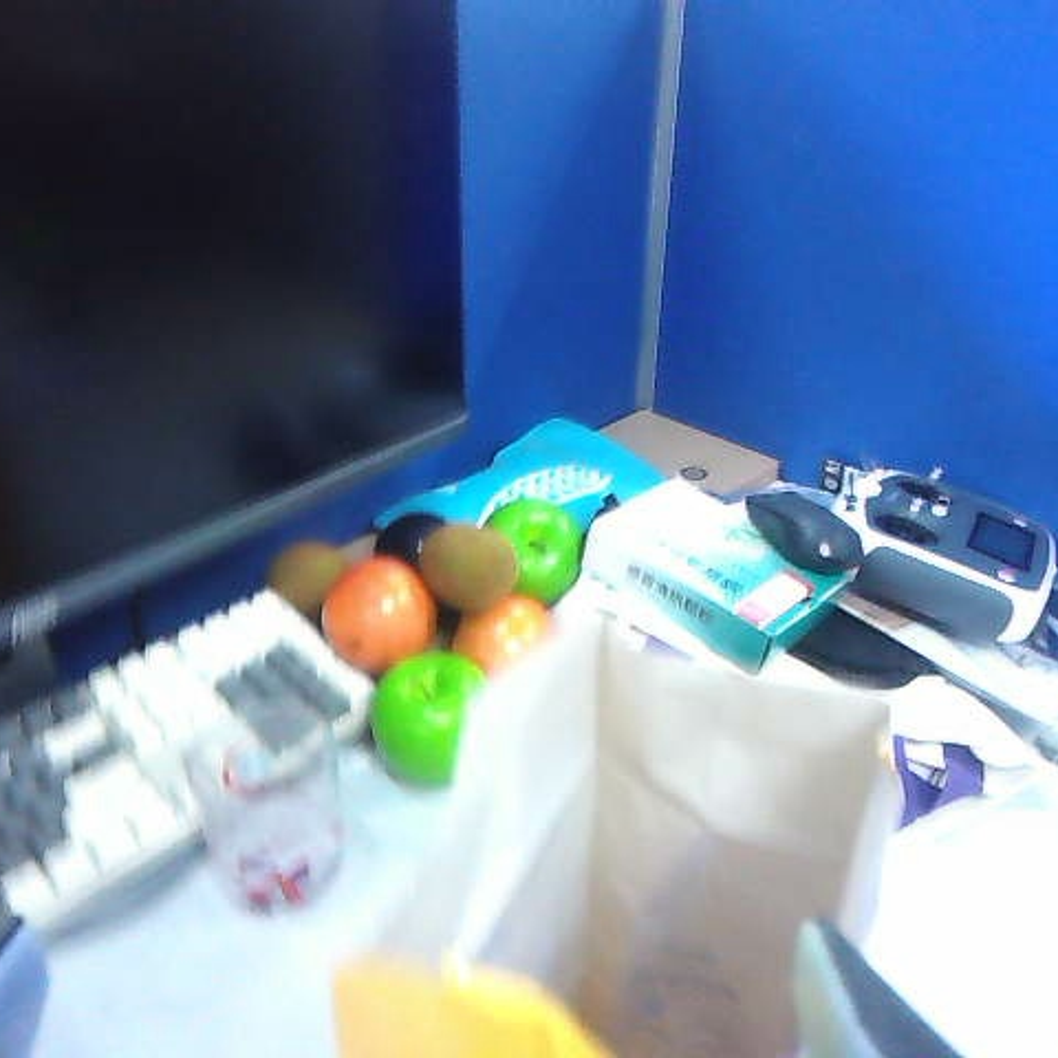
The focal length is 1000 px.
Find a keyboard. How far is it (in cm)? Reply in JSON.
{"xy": [60, 803], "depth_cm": 57.8}
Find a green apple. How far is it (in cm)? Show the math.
Position in the image: (417, 706)
Opposite edges: (399, 777), (440, 651)
Apparent size = √((440 − 399)² + (777 − 651)²) = 133 px
Actual size ≈ 8.2 cm
Distance from the camera = focal length × actual size / apparent size = 1000 × 8.2 / 133 = 61.7 cm
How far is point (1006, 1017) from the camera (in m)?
0.51
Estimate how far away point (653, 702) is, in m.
0.33
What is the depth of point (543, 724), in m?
0.33
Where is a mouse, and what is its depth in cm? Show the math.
Position in the image: (799, 527)
Opposite edges: (746, 500), (859, 563)
Apparent size = √((859 − 746)² + (563 − 500)²) = 129 px
Actual size ≈ 8.9 cm
Distance from the camera = focal length × actual size / apparent size = 1000 × 8.9 / 129 = 69.0 cm
